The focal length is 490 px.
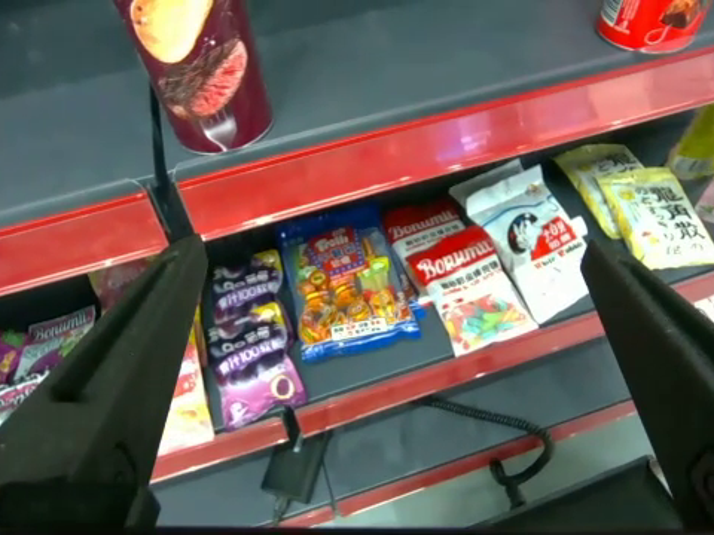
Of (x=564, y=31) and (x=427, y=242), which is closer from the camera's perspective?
(x=564, y=31)

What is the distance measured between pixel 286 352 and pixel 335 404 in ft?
0.32

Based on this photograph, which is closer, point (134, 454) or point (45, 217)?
point (134, 454)

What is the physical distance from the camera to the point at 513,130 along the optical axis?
1.076ft

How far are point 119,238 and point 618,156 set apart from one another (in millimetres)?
816

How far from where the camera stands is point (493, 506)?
0.97 metres

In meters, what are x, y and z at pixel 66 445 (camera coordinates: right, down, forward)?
(-0.041, 0.025, 0.068)

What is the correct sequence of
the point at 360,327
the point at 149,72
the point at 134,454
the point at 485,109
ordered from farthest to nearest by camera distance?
the point at 360,327
the point at 485,109
the point at 149,72
the point at 134,454

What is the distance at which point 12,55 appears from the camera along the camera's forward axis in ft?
1.33

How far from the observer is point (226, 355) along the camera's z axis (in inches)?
26.23

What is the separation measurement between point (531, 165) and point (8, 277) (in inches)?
29.68

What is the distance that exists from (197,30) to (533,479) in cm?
103.3

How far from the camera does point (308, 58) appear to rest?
0.36 m

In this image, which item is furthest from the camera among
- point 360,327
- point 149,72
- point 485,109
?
point 360,327

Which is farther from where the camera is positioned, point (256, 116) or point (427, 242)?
point (427, 242)

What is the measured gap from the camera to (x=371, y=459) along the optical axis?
973 mm

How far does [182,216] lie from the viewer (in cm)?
31.1

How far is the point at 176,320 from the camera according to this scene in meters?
0.10

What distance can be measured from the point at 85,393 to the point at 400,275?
2.096 ft

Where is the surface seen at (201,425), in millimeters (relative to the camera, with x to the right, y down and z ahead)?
(-199, 204, 621)

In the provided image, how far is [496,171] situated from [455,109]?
0.49 metres

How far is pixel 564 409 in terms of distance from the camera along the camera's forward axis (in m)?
1.01

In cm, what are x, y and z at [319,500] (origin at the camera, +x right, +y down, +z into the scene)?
(-7.3, 45.5, 94.0)
